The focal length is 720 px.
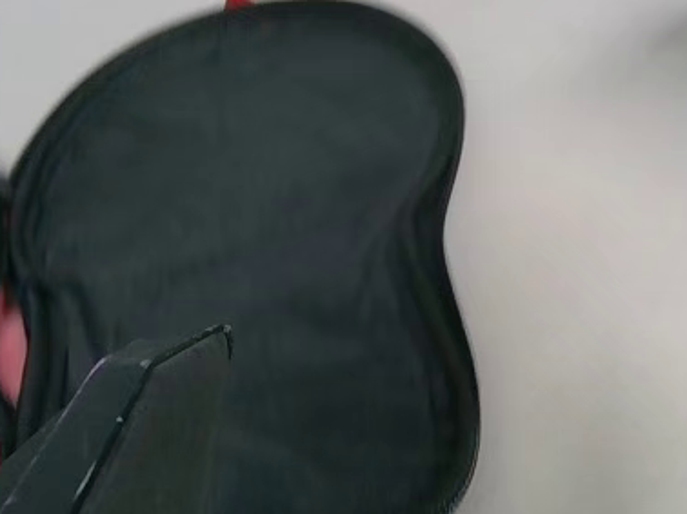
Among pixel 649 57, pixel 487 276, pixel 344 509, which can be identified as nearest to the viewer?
pixel 344 509

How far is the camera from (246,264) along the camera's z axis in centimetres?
23.1

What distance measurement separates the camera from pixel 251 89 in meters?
0.30

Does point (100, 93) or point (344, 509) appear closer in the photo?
point (344, 509)

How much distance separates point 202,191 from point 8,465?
201mm

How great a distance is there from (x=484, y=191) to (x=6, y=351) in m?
0.16

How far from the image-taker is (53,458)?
2.61 inches

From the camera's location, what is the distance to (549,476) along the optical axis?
166 millimetres

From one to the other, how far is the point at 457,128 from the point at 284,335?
10.2 cm

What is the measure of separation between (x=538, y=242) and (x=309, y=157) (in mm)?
89

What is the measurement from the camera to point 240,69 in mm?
314

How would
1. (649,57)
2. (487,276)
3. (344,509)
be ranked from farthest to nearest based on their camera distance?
(649,57)
(487,276)
(344,509)

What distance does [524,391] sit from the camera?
0.608ft

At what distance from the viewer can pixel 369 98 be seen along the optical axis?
0.28 metres

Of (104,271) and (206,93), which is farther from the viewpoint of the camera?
(206,93)

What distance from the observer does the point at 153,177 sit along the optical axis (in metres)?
0.28

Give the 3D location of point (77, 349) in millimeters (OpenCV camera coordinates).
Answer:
(-80, 28, 222)

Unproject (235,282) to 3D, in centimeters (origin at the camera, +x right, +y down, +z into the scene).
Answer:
(-3.3, 0.8, 22.6)

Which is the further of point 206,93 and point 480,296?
point 206,93

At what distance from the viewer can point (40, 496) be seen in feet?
0.20

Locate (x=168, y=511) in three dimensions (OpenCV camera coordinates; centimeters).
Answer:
(-1.9, 2.7, 7.7)

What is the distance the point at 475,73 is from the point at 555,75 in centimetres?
3.2

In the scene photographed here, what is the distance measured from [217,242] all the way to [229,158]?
44 millimetres
